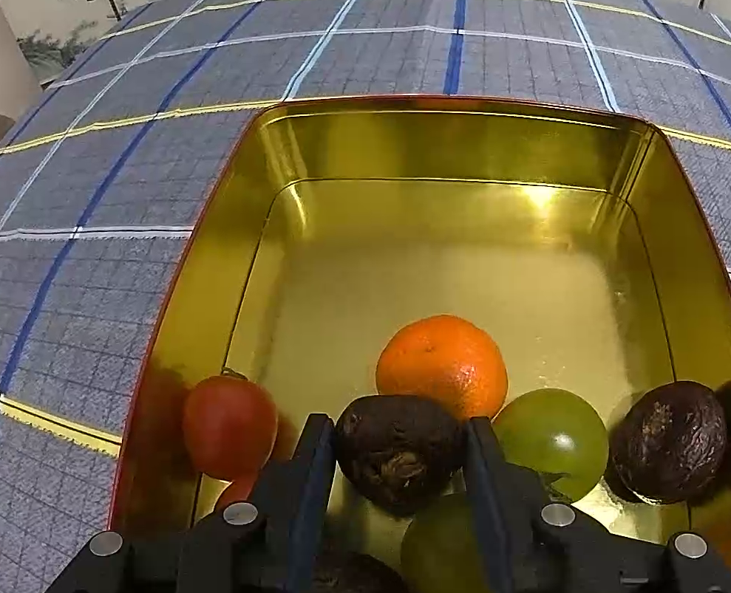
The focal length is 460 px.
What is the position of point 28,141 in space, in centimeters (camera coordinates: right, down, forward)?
(-31.7, -14.6, 32.0)

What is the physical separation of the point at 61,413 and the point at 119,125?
22.5 cm

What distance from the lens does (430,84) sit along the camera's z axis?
10.34 inches

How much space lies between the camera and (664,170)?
15.0 centimetres

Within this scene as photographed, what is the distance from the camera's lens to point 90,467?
155 mm

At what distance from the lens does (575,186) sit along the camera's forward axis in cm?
19.7

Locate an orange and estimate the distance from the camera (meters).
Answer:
(443,365), 0.127 meters

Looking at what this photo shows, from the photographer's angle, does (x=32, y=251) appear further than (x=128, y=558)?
Yes

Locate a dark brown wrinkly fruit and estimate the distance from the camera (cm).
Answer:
(398,453), 10.3 cm

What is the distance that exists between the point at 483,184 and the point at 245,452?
15.6cm

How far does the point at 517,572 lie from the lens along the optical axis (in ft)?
0.20

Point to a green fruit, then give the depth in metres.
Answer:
(557, 439), 0.112 metres

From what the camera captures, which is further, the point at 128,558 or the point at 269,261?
the point at 269,261

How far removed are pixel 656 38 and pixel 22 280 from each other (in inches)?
20.60

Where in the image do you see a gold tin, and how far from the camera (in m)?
(712,269), 0.118 m

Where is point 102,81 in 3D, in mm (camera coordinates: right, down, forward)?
(-259, -209, 352)

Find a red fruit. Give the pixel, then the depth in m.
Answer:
[228, 424], 0.129 m

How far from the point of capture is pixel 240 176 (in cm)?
17.0

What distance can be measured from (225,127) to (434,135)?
0.14m

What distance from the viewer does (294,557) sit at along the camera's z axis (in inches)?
2.71

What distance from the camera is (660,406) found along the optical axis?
11.8 cm

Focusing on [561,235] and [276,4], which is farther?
[276,4]
